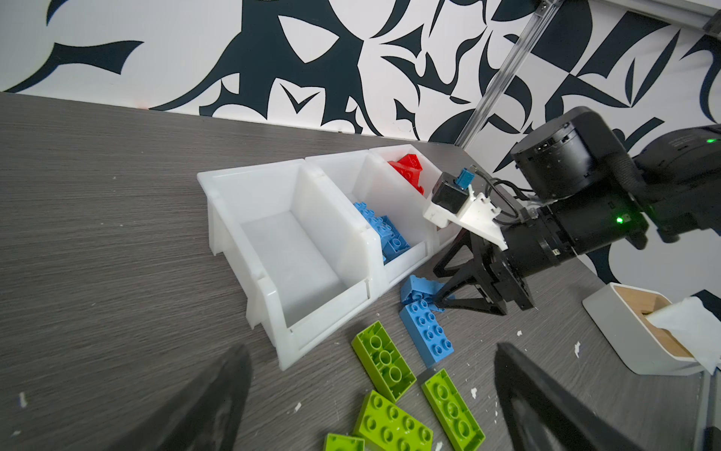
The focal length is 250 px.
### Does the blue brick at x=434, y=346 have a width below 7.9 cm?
Yes

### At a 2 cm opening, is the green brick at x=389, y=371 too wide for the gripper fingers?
Yes

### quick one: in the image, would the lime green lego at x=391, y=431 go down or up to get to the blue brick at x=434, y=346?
up

